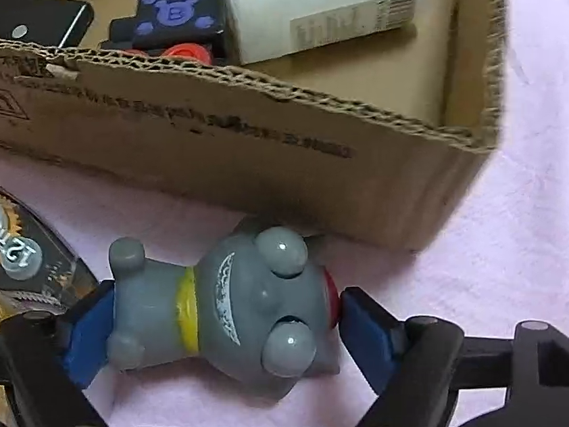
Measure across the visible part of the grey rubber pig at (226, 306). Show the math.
True span ~ 6.0 cm
Endpoints: (115, 304), (338, 309)
Apparent span = sqrt((338 - 115)**2 + (309 - 304)**2) = 223 px
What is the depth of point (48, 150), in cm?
19.4
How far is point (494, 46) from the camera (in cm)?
12.6
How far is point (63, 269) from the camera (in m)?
0.174
